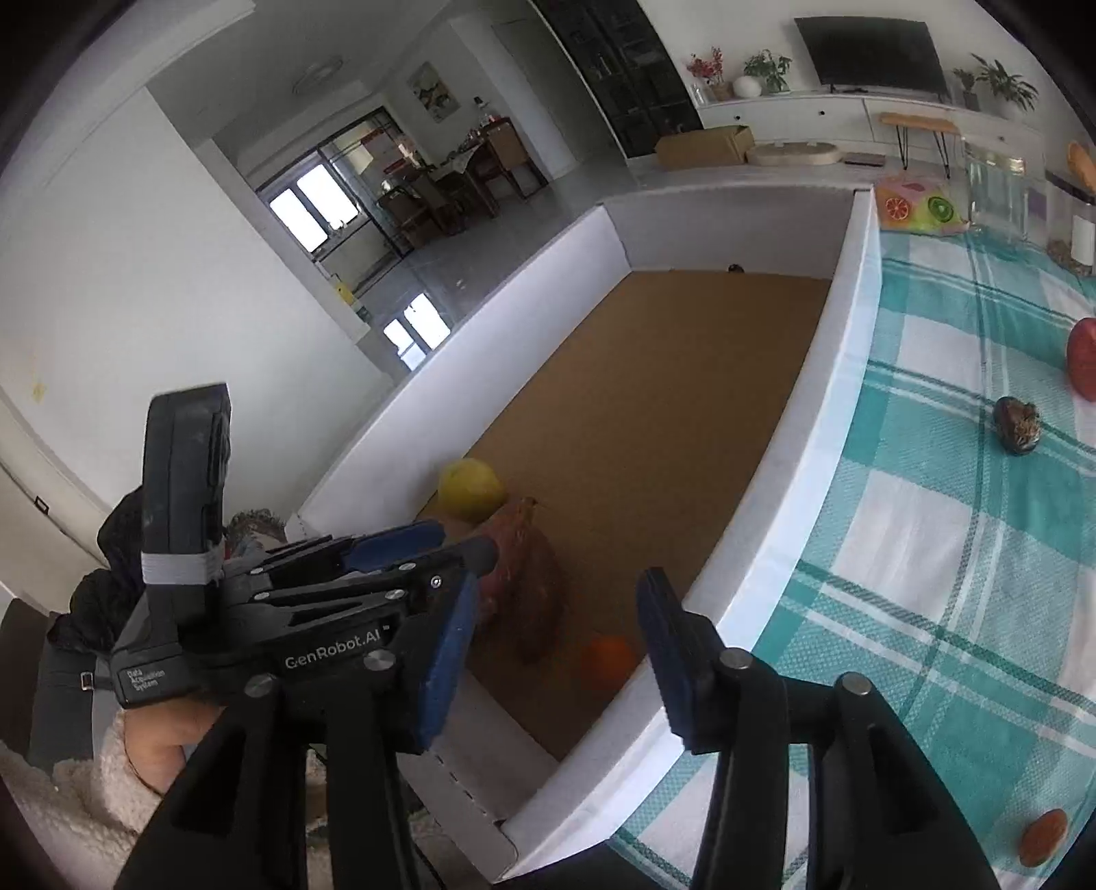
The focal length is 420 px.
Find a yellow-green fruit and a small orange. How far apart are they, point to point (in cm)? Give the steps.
Yellow-green fruit: pixel (470, 489), depth ≈ 30.7 cm
Small orange: pixel (607, 659), depth ≈ 21.2 cm
Difference in the image plane ≈ 12.7 cm
Depth difference = 30.7 - 21.2 = 9.5 cm
Distance = √(difference in the image plane² + depth difference²) = √(12.7² + 9.5²) = 15.9 cm
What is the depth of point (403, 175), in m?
4.104
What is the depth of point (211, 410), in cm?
9.6
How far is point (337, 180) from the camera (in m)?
3.666
